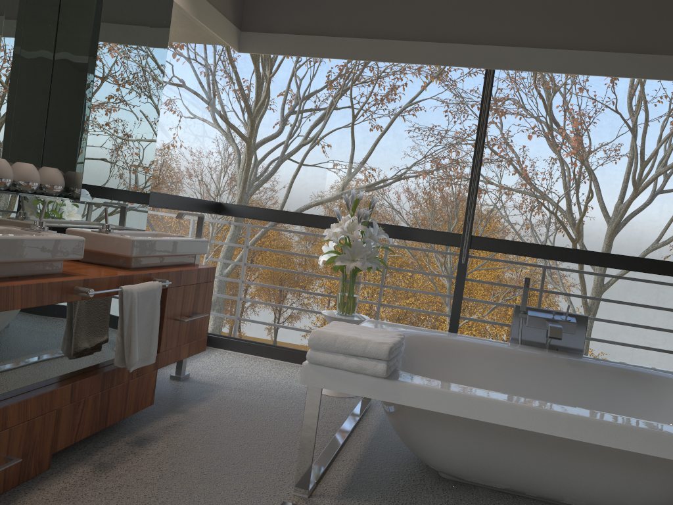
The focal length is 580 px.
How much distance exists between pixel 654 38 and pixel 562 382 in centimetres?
222

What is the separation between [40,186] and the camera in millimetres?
2646

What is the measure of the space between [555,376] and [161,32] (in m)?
2.84

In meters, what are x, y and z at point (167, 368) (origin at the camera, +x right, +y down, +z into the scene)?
(-1.06, 0.76, 3.65)

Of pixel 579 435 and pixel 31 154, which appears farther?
pixel 31 154

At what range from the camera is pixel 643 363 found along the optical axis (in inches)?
199

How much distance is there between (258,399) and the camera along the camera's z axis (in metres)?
3.28

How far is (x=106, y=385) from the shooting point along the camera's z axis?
2.42 m

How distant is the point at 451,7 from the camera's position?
3.90 meters

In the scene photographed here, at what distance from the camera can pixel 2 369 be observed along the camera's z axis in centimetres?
192

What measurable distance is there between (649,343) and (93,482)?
180 inches

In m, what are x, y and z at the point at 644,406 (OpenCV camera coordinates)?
(1.53, 0.79, 2.90)

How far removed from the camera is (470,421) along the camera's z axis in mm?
2264

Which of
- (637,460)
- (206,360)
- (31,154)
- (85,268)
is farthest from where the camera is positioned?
(206,360)

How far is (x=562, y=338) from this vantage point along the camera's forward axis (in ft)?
10.7

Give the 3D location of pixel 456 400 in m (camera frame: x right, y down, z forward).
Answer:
(0.42, 0.54, 2.06)

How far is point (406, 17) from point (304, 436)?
2.95m

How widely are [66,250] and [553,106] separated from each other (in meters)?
4.86

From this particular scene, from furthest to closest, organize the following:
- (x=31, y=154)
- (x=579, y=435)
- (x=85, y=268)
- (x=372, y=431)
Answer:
1. (x=372, y=431)
2. (x=31, y=154)
3. (x=85, y=268)
4. (x=579, y=435)

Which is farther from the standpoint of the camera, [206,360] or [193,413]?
[206,360]

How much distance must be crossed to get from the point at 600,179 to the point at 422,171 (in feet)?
30.0

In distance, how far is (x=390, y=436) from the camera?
296 centimetres

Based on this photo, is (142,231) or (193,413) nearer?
(193,413)
